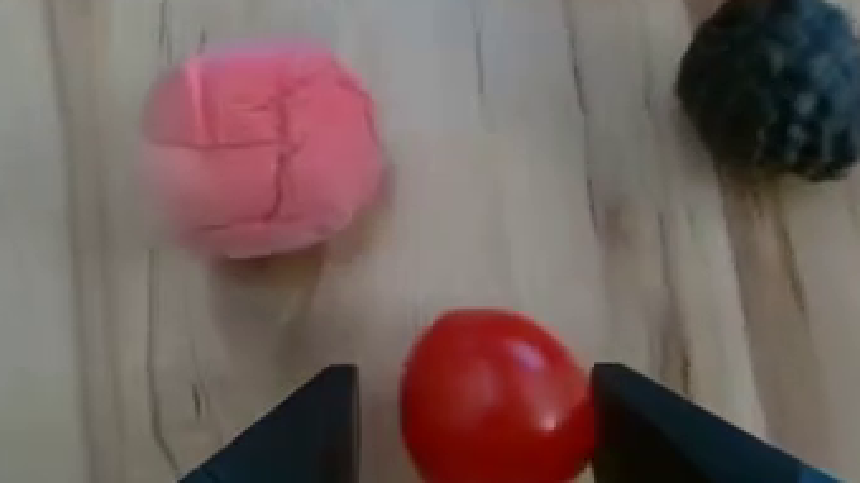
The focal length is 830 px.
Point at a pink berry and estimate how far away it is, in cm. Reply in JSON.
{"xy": [261, 147], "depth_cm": 10.0}
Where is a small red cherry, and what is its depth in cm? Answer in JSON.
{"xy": [494, 408], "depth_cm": 9.6}
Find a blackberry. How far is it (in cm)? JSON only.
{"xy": [785, 74], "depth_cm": 10.2}
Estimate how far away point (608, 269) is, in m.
0.113
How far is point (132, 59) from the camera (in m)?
0.125
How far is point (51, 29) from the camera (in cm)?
12.7
